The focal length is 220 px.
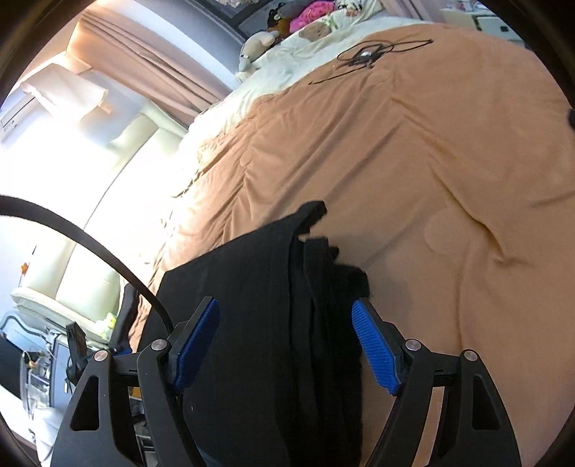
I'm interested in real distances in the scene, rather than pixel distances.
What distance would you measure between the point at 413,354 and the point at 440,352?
0.323ft

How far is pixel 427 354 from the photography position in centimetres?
6.1

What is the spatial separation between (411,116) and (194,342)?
0.353m

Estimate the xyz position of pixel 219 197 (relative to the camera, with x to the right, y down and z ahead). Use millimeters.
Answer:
(-183, -128, 590)

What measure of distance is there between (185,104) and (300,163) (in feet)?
4.587

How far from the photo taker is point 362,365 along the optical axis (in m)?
0.162

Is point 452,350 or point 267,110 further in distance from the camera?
point 267,110

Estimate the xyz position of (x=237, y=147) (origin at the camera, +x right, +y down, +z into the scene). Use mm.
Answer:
(-173, -341, 733)

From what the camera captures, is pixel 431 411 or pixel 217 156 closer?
pixel 431 411

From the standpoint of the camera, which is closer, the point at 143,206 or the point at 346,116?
the point at 346,116

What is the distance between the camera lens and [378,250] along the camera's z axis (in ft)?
0.677

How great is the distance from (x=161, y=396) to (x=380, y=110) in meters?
0.418

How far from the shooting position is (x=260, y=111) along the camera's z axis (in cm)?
71.7

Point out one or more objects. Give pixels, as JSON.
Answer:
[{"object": "pants", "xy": [272, 323]}]

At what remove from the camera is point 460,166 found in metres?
0.176

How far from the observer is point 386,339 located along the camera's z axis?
7.2 cm

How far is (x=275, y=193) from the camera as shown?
39.6 centimetres

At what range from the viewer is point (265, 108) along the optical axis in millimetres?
698
